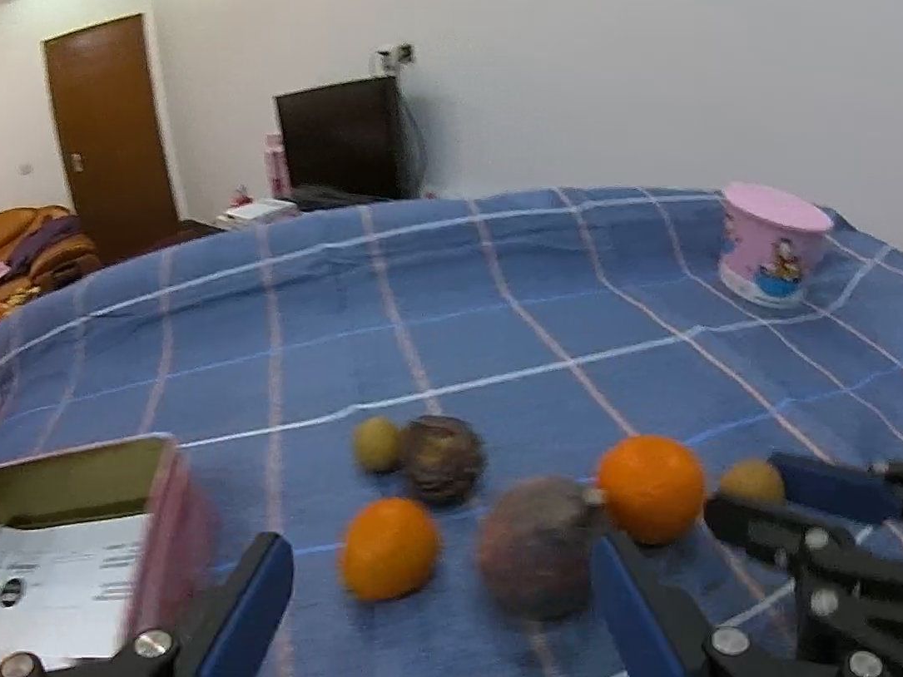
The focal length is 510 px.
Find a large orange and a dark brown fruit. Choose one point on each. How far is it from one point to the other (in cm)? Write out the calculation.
Large orange: pixel (651, 479), depth ≈ 17.8 cm
Dark brown fruit: pixel (539, 531), depth ≈ 15.3 cm
Difference in the image plane ≈ 5.0 cm
Depth difference = 17.8 − 15.3 = 2.5 cm
Total distance = √(difference in the image plane² + depth difference²) = √(5.0² + 2.5²) = 5.6 cm
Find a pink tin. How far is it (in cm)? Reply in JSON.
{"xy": [776, 231], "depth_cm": 31.6}
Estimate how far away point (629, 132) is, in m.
1.02
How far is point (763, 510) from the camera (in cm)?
12.6
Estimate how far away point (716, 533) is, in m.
0.14
